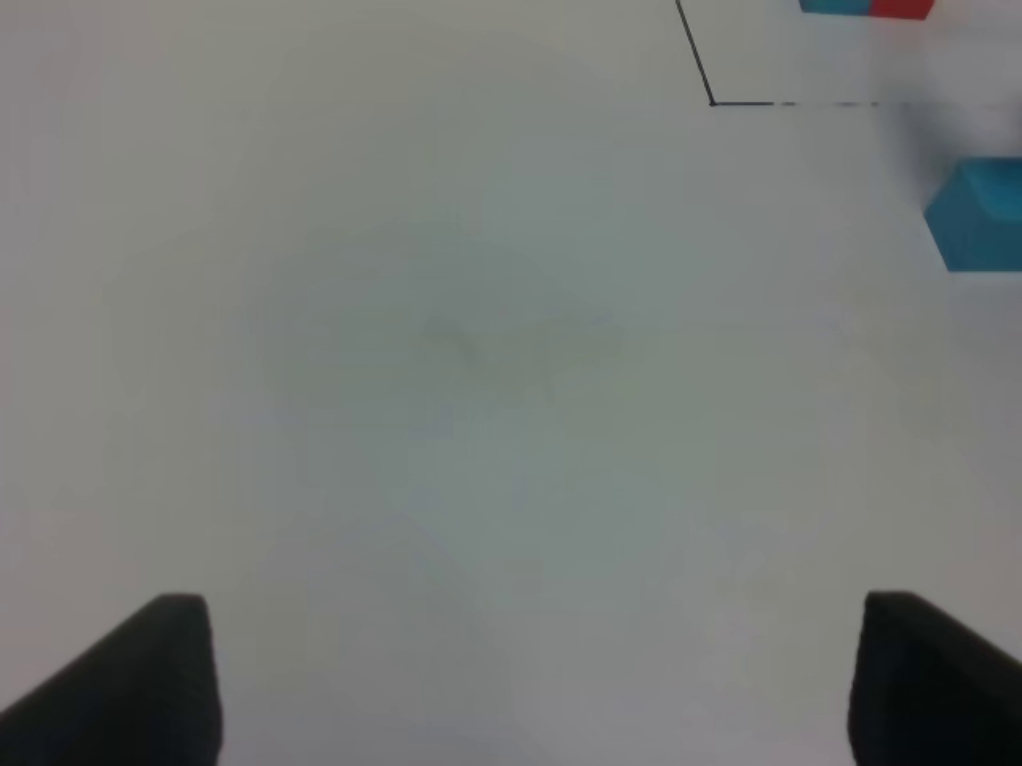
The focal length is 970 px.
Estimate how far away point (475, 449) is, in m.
0.39
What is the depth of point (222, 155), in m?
0.47
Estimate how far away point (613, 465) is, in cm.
38.7
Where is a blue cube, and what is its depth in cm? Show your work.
Position in the image: (978, 216)
Edge pixels: (973, 158), (973, 270)
Span in the image = 270 - 158 = 112 px
Actual span ≈ 5.3 cm
Distance = focal length * actual span / span in the image = 970 * 5.3 / 112 = 45.9 cm
